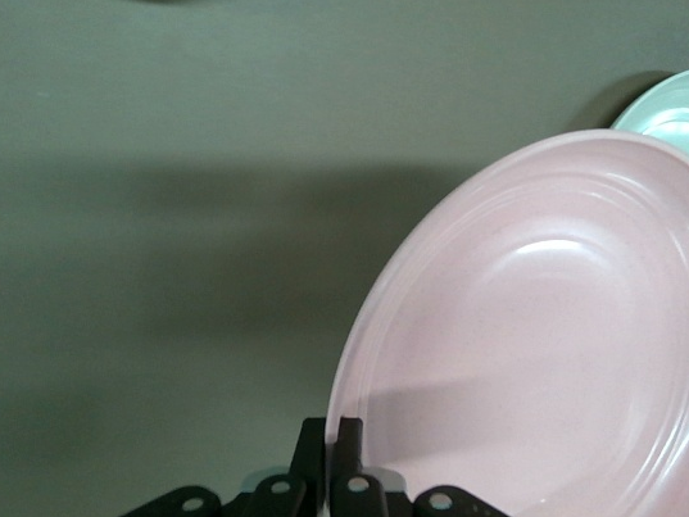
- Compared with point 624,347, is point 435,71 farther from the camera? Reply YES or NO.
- YES
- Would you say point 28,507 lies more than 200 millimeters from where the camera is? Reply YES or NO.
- YES
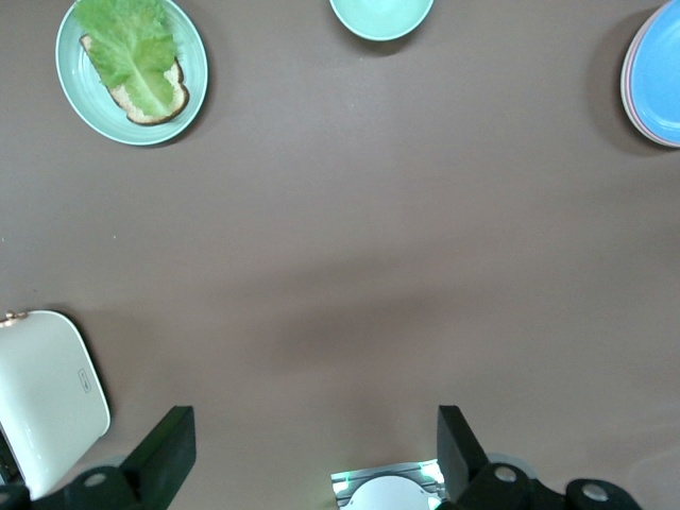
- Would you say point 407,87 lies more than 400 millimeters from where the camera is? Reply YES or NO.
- YES
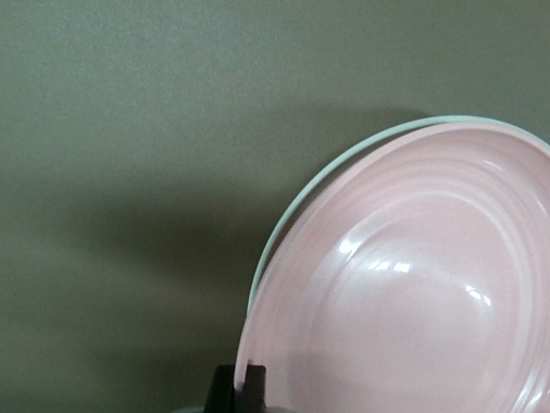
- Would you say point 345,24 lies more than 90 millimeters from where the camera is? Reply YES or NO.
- YES
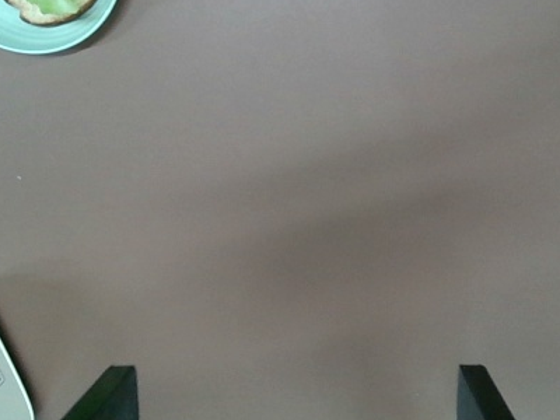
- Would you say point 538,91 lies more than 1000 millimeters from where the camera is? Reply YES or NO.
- NO
